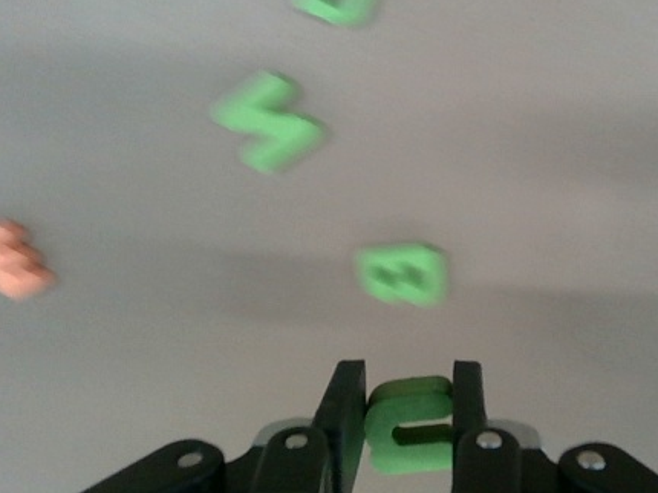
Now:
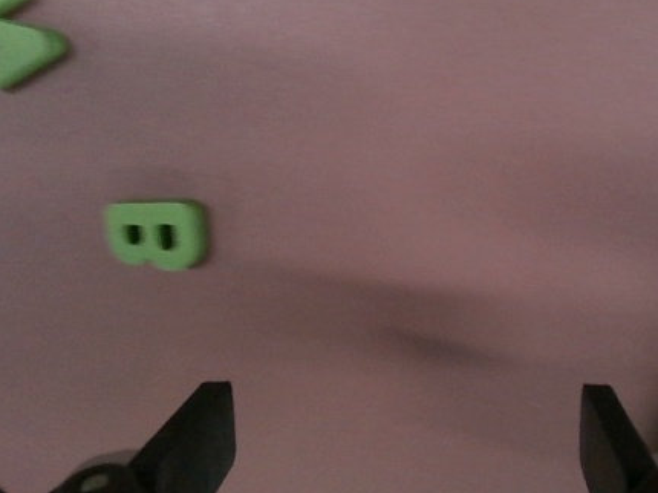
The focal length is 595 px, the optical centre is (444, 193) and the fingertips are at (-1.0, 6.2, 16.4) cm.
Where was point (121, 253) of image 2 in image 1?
[378, 294]
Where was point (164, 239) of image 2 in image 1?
[411, 279]
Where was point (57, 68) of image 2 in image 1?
[314, 147]
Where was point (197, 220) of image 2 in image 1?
[434, 260]
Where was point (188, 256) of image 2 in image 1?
[430, 291]
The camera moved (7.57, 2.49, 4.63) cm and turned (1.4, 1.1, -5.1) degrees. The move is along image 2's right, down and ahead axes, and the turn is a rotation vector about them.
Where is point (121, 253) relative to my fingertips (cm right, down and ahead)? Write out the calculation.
Same point in image 1: (378, 294)
Lens distortion: small
With the camera's turn undone = (378, 294) rotated by (-1.4, -1.1, 5.1) degrees = (357, 302)
Parallax in x = 357 - 121 = 236 px
Pixels from centre = 357 - 444 = -87 px
Depth = (focal length · move right - pixels from centre · move ahead) / parallax = (595 · 7.57 - (-87) · 4.63) / 236 = (4504.15 - (-402.81)) / 236 = 4906.96 / 236 = 20.8 cm
Right of the camera = (x - centre x) · depth / focal length = (121 - 444) · 20.8 / 595 = -11.3 cm
Down from the camera = (y - centre y) · depth / focal length = (253 - 193) · 20.8 / 595 = 2.1 cm
From the fingertips = (right, down, depth) - fingertips = (-11.3, 2.1, 20.8) - (-1.0, 6.2, 16.4) = (-10.3, -4.1, 4.4) cm
Would the fingertips close on that exact spot? no
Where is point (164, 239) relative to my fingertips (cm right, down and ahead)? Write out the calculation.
Same point in image 1: (411, 279)
Lens distortion: small
With the camera's turn undone = (411, 279) rotated by (-1.4, -1.1, 5.1) degrees = (391, 290)
Parallax in x = 391 - 164 = 227 px
Pixels from centre = 391 - 444 = -53 px
Depth = (focal length · move right - pixels from centre · move ahead) / parallax = (595 · 7.57 - (-53) · 4.63) / 227 = (4504.15 - (-245.39)) / 227 = 4749.54 / 227 = 20.9 cm
Right of the camera = (x - centre x) · depth / focal length = (164 - 444) · 20.9 / 595 = -9.8 cm
Down from the camera = (y - centre y) · depth / focal length = (239 - 193) · 20.9 / 595 = 1.6 cm
From the fingertips = (right, down, depth) - fingertips = (-9.8, 1.6, 20.9) - (-1.0, 6.2, 16.4) = (-8.8, -4.6, 4.5) cm
Would the fingertips close on that exact spot? no
